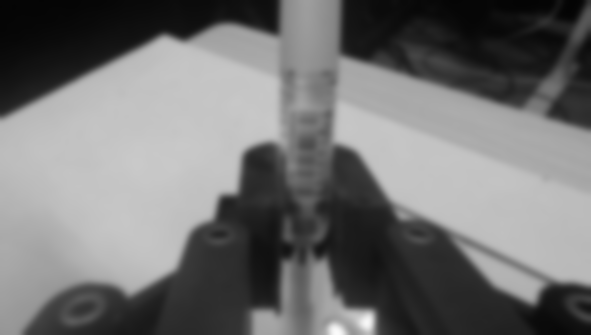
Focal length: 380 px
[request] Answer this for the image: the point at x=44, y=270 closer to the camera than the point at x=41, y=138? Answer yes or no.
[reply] Yes.
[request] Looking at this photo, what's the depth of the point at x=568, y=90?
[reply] 1.37 m.
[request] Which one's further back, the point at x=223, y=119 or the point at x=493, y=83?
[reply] The point at x=493, y=83.
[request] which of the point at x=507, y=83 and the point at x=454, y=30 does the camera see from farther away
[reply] The point at x=454, y=30.
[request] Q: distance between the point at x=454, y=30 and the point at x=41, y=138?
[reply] 1.77 m.
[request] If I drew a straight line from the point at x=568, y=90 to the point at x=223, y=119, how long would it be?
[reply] 1.45 m.
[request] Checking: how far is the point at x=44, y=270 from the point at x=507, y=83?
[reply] 1.54 m.
